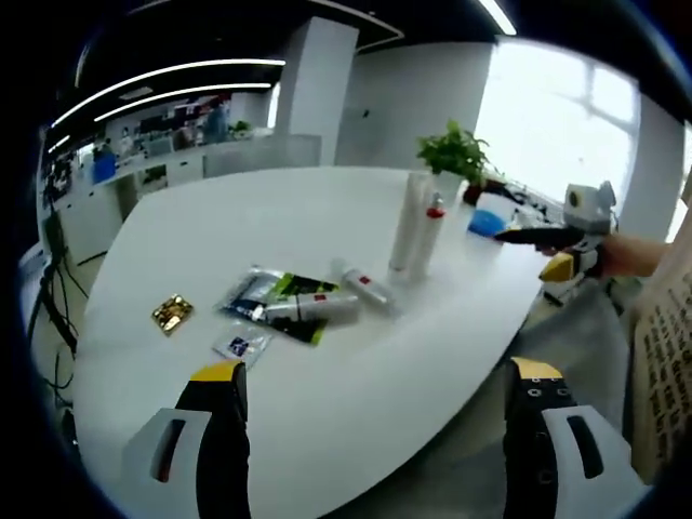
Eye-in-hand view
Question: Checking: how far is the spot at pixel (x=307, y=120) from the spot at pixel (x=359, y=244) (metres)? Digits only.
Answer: 2.498

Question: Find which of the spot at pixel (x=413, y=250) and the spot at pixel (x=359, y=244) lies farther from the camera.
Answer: spot at pixel (x=359, y=244)

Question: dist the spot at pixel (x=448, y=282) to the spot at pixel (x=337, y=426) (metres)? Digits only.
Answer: 0.323

